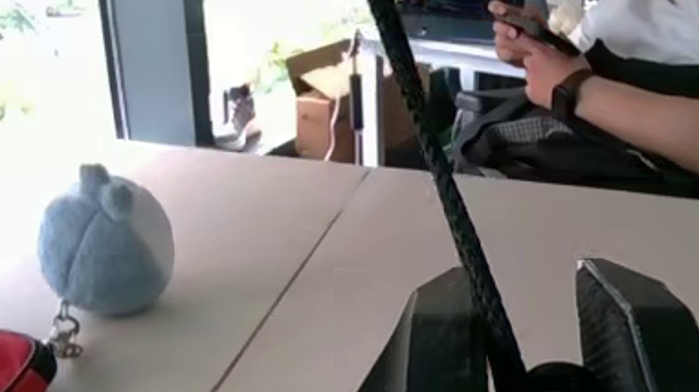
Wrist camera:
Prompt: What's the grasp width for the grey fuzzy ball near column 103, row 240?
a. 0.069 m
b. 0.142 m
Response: a.

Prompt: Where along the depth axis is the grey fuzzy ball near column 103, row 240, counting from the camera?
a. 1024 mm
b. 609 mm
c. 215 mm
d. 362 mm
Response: d.

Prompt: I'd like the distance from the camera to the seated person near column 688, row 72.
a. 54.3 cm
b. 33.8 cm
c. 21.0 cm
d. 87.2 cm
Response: d.

